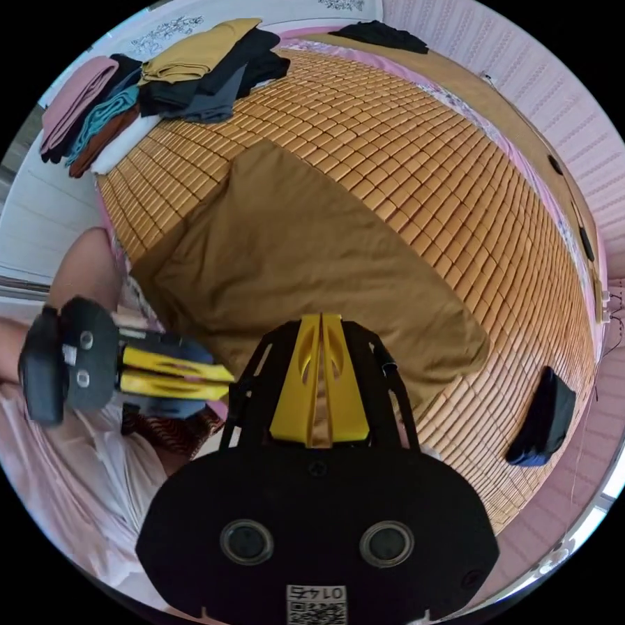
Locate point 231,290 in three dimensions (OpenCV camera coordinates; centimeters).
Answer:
(-11.3, -3.1, 26.1)

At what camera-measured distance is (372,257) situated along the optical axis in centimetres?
25.6

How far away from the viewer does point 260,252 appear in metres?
0.261

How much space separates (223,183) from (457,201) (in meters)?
0.435

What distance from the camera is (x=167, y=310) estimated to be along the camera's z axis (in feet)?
0.882

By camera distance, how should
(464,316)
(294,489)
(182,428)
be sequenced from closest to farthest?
1. (294,489)
2. (464,316)
3. (182,428)

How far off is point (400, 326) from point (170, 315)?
347 mm

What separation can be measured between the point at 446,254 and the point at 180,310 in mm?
442

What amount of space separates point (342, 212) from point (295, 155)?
0.137 m

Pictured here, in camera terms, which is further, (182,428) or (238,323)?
(182,428)

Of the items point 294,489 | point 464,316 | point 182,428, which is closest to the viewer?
point 294,489

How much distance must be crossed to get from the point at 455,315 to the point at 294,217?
0.897 ft

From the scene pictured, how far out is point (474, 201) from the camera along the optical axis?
27.8 cm

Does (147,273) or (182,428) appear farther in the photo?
(182,428)

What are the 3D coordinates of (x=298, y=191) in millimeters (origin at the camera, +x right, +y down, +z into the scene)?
(-22, -180, 262)

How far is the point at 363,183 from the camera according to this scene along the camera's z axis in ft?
0.931

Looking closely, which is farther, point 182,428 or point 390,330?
point 182,428

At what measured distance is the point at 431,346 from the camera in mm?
247

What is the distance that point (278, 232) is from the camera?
26.0cm

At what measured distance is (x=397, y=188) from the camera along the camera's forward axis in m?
0.285

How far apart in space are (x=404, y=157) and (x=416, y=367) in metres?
0.384

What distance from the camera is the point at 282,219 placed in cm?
26.1

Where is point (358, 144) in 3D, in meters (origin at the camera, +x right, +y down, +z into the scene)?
(0.086, -0.323, 0.289)
